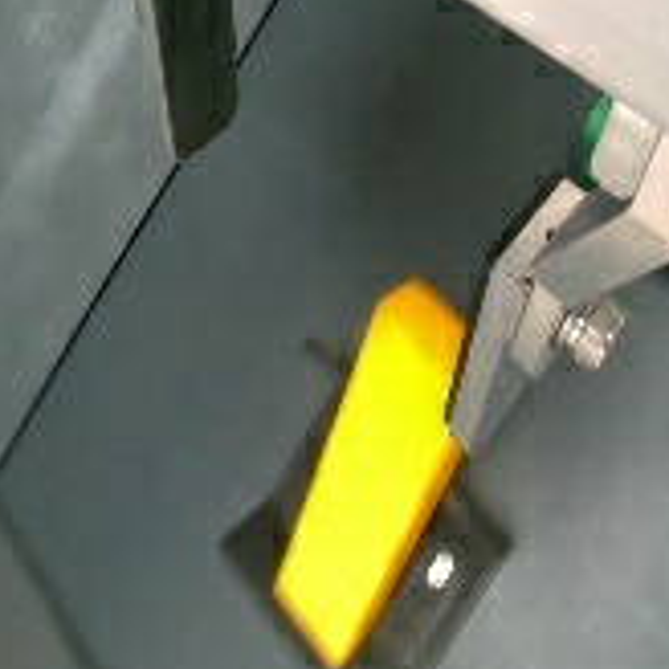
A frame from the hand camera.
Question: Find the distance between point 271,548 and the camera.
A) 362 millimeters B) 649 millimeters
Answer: A

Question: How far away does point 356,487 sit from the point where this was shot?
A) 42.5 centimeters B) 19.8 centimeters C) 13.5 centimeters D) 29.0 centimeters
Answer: D

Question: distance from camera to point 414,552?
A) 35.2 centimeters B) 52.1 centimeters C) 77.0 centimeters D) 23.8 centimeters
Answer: A

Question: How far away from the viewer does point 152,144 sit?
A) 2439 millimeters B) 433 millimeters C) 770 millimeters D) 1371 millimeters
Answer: B

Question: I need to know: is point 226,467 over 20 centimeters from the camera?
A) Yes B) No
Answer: A

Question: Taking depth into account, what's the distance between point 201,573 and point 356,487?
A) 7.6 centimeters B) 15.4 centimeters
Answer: B

